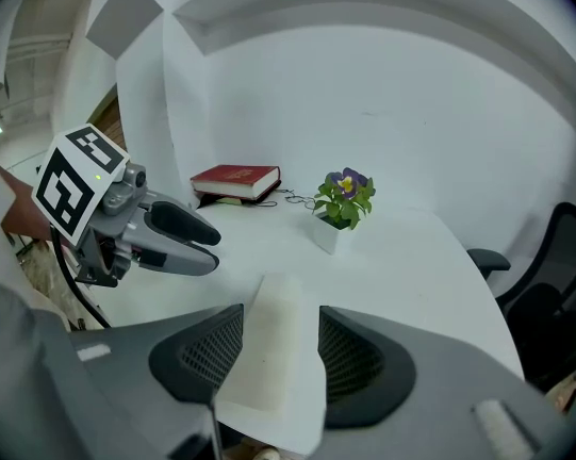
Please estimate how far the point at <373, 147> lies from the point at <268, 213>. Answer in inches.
14 inches

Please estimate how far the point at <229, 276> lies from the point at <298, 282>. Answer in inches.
5 inches

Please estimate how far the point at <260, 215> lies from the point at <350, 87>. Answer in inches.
18 inches

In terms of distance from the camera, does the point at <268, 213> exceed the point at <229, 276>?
yep

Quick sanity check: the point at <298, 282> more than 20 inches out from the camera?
nope

